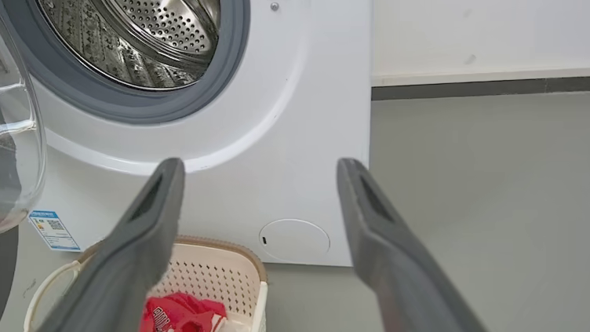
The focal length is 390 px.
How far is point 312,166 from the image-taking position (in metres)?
0.528

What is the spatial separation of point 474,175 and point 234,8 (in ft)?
2.137

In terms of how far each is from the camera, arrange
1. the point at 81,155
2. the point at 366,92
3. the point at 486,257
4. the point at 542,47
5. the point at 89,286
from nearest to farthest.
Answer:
the point at 89,286
the point at 366,92
the point at 81,155
the point at 486,257
the point at 542,47

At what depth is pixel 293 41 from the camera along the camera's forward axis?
0.435 m

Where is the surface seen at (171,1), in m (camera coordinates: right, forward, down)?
(-0.261, 0.778, -0.348)

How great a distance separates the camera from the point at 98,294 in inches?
2.68

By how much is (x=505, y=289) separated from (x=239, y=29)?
57.0 cm

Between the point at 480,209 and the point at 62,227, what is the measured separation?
31.04 inches

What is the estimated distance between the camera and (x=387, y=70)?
1063 mm

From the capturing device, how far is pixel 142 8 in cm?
78.5

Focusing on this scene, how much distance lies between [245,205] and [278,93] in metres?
0.195

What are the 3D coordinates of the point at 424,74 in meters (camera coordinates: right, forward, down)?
(0.338, 1.055, -0.242)

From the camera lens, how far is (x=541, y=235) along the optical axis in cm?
72.5

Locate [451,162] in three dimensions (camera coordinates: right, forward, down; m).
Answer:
(0.340, 0.896, -0.008)

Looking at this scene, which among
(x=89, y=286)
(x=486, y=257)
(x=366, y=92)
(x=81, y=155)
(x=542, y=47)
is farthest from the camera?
(x=542, y=47)

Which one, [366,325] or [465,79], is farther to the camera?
[465,79]

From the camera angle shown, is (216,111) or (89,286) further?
(216,111)

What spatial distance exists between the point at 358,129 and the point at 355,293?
313mm

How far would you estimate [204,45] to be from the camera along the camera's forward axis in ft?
2.730

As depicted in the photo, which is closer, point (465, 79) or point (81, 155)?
point (81, 155)

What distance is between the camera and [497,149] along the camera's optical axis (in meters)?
0.915

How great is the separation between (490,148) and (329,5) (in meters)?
0.674

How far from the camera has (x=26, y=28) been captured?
0.475 m
